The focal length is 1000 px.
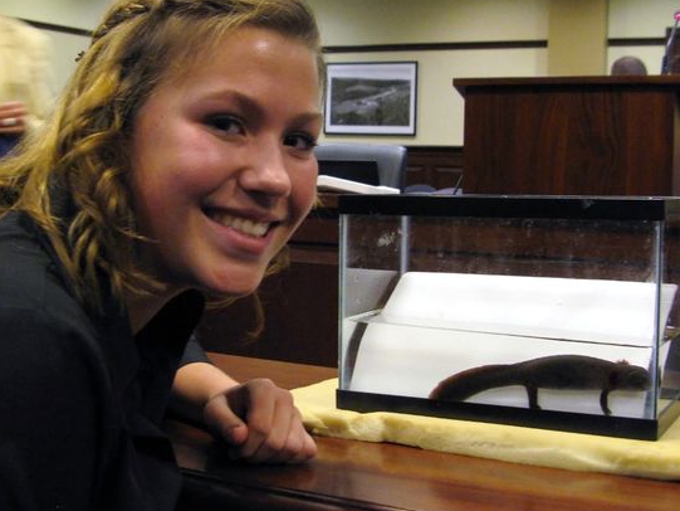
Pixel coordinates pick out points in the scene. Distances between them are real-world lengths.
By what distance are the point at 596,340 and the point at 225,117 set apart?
0.47 metres

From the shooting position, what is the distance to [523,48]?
910 centimetres

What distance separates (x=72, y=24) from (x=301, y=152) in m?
8.75

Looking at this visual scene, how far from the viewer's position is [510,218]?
1.11 meters

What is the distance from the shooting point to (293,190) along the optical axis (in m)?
1.01

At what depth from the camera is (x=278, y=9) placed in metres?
0.98

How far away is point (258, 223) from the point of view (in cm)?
96

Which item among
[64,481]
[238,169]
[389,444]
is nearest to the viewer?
[64,481]

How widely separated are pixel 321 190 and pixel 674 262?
152 cm

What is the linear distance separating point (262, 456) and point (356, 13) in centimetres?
918

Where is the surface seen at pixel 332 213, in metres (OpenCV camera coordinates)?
(-0.02, -0.12, 2.84)

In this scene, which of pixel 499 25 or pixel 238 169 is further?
pixel 499 25

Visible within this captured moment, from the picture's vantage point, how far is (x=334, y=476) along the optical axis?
38.9 inches

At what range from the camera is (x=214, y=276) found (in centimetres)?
96

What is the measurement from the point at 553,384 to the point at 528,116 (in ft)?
5.32

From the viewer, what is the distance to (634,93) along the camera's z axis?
245 cm

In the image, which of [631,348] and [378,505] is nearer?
[378,505]

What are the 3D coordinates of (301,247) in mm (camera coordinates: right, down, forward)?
(-110, -23, 2828)

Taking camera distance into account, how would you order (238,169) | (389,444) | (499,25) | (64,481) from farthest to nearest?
(499,25) → (389,444) → (238,169) → (64,481)

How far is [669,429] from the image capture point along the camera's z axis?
1.07 metres

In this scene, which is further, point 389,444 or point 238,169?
point 389,444

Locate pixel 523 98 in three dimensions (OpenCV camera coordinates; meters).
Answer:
(0.48, -0.41, 2.60)

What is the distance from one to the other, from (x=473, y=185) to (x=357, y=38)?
293 inches
